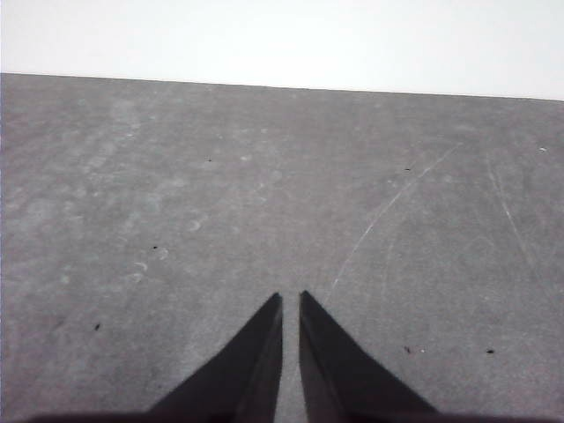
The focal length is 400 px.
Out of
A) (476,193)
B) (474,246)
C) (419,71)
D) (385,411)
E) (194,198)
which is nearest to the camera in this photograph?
(385,411)

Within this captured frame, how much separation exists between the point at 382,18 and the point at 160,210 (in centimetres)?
47.3

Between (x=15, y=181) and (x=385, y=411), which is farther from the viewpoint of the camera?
(x=15, y=181)

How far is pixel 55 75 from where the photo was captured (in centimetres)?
67.8

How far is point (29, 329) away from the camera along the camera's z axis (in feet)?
0.81

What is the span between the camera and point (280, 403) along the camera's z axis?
8.57 inches

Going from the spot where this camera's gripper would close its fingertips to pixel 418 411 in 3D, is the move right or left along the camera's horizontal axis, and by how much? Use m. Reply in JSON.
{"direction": "right", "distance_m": 0.020}

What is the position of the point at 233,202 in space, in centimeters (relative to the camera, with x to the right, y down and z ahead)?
(-5.4, -0.8, 38.1)

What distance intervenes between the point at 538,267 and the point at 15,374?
1.223 feet

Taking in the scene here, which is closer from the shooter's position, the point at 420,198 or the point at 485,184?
the point at 420,198

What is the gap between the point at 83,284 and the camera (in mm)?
283

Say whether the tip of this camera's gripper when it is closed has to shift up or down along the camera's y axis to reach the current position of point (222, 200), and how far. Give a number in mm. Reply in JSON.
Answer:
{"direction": "up", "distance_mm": 39}

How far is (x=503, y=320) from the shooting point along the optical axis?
275 millimetres

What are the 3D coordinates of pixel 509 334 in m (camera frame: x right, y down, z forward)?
(0.146, 0.082, 0.265)

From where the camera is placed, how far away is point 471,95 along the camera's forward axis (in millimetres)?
692

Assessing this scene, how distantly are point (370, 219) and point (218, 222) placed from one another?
0.14 meters

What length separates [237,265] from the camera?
1.011 feet

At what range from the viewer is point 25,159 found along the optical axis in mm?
430

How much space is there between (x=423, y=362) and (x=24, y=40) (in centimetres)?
75.1

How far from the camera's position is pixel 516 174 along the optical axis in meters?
0.46

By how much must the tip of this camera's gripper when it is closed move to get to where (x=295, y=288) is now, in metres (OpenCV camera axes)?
(0.004, 0.028, 0.167)

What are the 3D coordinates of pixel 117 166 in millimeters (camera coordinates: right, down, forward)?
(-184, -48, 428)

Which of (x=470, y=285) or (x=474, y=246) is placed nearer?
(x=470, y=285)

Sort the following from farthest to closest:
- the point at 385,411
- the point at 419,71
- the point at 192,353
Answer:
the point at 419,71 > the point at 192,353 > the point at 385,411

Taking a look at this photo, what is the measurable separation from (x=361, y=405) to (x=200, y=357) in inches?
7.56

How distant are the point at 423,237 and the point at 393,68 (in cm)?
41.2

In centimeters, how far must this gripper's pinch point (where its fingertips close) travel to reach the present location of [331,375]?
4.7
